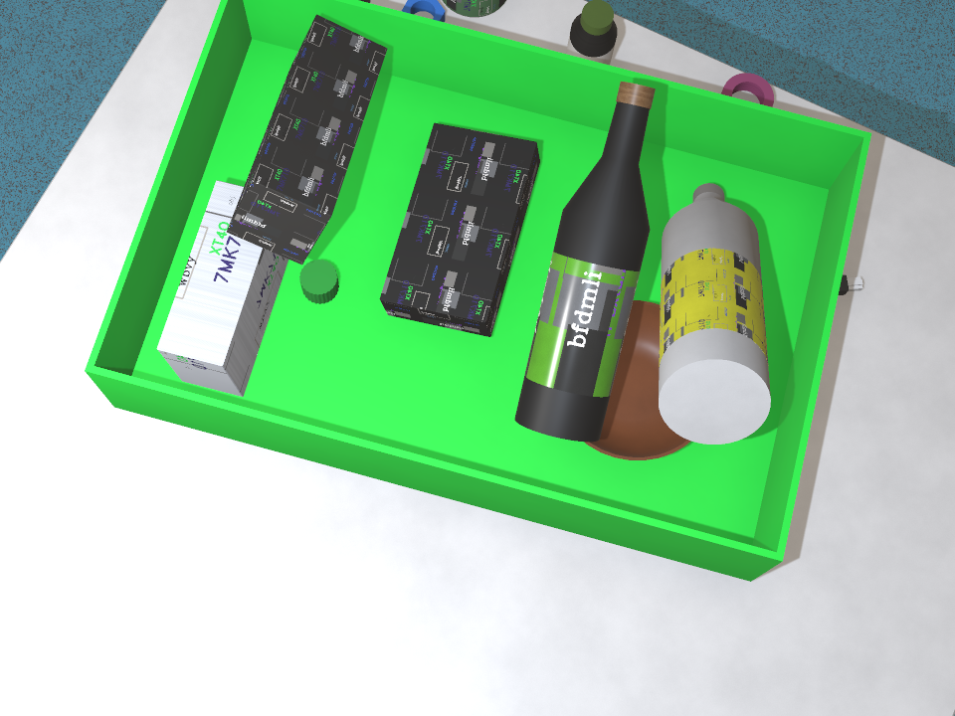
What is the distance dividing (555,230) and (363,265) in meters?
0.187

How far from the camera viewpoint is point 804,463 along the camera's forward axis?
132.1cm

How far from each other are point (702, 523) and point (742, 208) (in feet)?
1.028

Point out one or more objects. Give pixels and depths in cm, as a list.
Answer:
- bottle (590, 285): 118.9 cm

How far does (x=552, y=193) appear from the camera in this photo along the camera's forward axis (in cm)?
138.7

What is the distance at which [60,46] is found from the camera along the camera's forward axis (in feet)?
7.825

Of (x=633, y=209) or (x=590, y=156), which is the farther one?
(x=590, y=156)

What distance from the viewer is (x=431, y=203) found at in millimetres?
1333

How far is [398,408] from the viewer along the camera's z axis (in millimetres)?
1320

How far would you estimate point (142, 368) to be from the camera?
132.3 cm

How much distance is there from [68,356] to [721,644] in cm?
65.1

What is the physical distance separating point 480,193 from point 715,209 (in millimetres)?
217

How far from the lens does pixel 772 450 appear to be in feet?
4.333

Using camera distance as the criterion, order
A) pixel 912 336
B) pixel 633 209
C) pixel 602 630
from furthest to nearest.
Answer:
pixel 912 336, pixel 602 630, pixel 633 209

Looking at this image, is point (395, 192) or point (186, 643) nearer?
point (186, 643)

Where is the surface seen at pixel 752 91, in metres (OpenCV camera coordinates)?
(0.274, -0.265, 1.426)

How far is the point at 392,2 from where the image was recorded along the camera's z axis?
144.4 cm

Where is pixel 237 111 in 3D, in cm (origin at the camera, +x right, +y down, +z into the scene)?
(-23.5, -24.1, 140.1)
